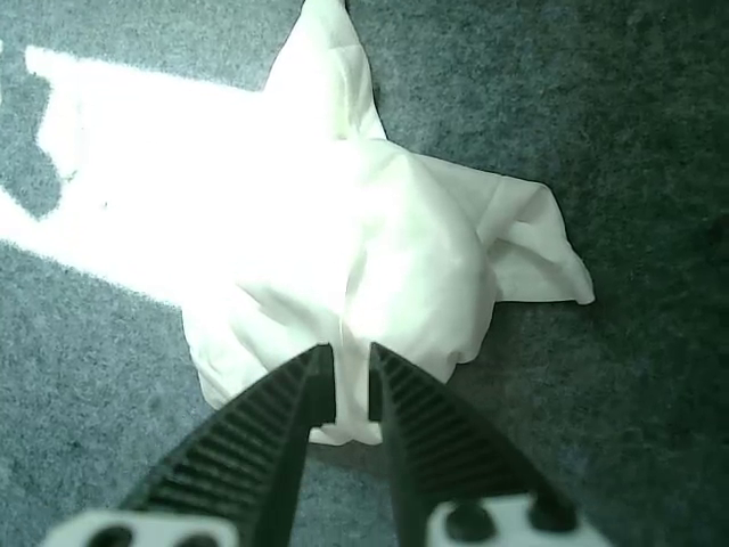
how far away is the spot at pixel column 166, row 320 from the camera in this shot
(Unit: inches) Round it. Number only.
12
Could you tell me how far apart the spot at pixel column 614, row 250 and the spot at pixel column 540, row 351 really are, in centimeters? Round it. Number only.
6
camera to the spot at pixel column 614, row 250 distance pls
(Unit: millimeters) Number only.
246
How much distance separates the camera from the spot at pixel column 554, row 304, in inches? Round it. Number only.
10
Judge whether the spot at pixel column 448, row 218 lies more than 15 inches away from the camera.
no
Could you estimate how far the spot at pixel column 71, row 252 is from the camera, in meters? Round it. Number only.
0.32
